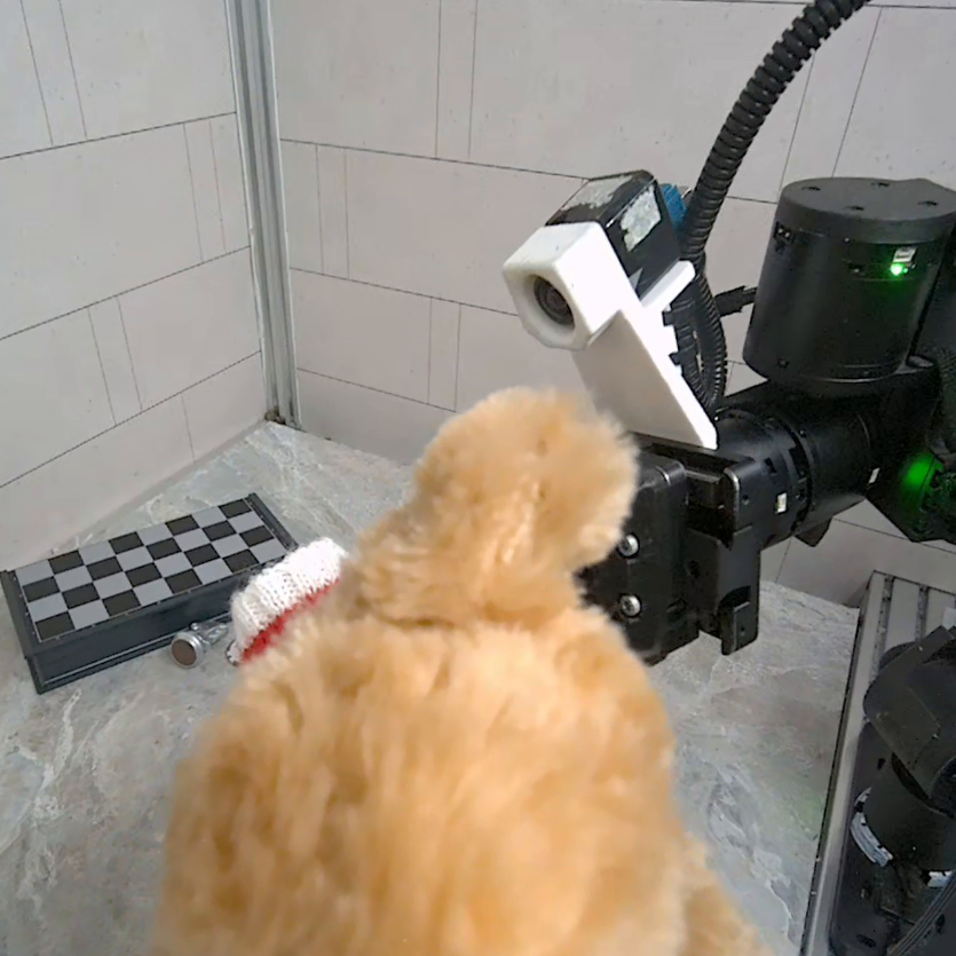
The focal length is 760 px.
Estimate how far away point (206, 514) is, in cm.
76.8
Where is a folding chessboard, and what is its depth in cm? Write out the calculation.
Position in the image: (101, 603)
Opposite edges: (19, 633), (292, 540)
Apparent size = sqrt((292 - 19)^2 + (633 - 540)^2) = 288 px
Real size: about 24.2 cm
Depth = focal length * real size / apparent size = 760 * 24.2 / 288 = 63.9 cm
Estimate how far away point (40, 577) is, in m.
0.69
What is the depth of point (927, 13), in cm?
55.5
